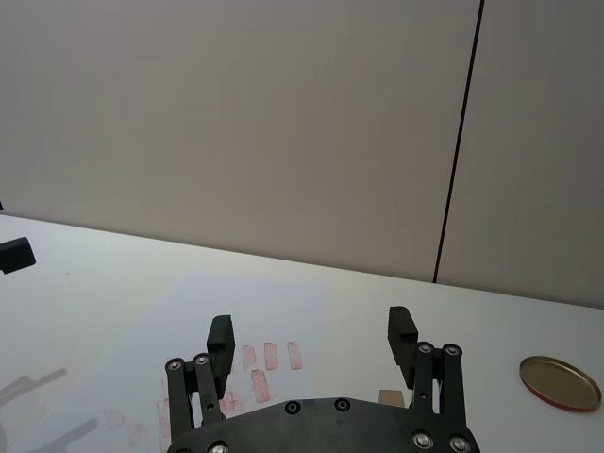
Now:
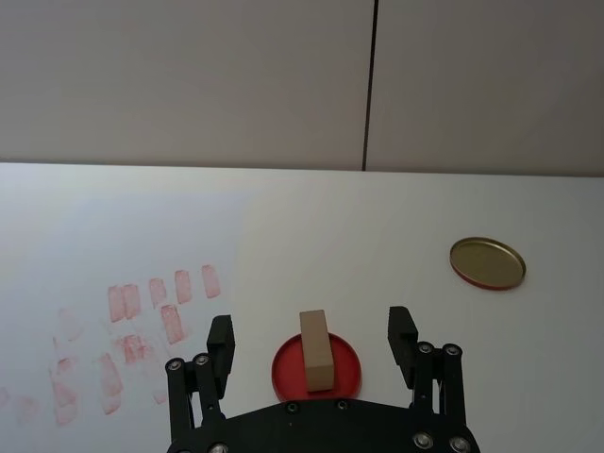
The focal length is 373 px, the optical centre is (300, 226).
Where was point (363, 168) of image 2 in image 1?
[434, 280]
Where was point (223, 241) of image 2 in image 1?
[307, 324]
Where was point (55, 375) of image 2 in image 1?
[161, 409]
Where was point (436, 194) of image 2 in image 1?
[504, 312]
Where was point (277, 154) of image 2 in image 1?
[358, 258]
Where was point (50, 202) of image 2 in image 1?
[167, 271]
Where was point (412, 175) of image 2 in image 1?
[481, 292]
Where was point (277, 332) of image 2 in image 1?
hidden
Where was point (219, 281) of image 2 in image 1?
[302, 357]
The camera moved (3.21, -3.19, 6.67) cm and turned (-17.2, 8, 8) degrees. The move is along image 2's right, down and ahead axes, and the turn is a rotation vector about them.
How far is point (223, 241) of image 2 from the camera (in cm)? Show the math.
Match in image 1: (307, 324)
Lens distortion: small
Corrected for the turn = (307, 324) rotated by (17.2, -8, -8) degrees = (261, 212)
Shift in x = 261 - 223 = 38 px
Pixels from centre = 261 - 300 = -39 px
Depth = (focal length · move right - pixels from centre · move ahead) / shift = (373 · 3.21 - (-39) · 6.67) / 38 = (1197.33 - (-260.13)) / 38 = 1457.46 / 38 = 38.4 cm
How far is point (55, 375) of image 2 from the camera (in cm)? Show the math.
Match in image 1: (161, 409)
Lens distortion: small
Corrected for the turn = (161, 409) rotated by (17.2, -8, -8) degrees = (135, 311)
Shift in x = 135 - 55 = 80 px
Pixels from centre = 135 - 300 = -165 px
Depth = (focal length · move right - pixels from centre · move ahead) / shift = (373 · 3.21 - (-165) · 6.67) / 80 = (1197.33 - (-1100.55)) / 80 = 2297.88 / 80 = 28.7 cm
